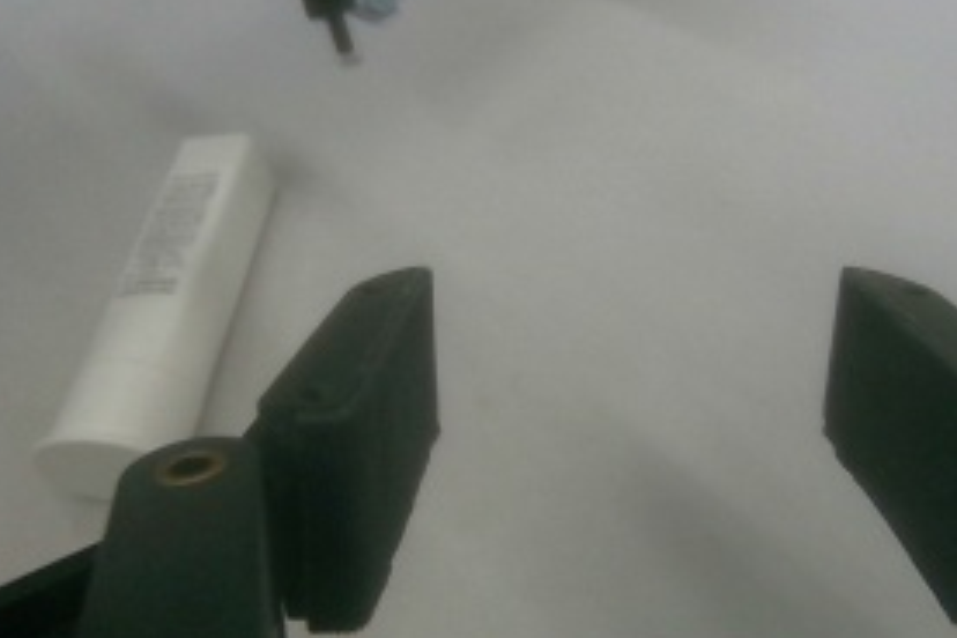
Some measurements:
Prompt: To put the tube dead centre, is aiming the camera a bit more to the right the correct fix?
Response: No

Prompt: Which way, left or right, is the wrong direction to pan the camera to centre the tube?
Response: Right

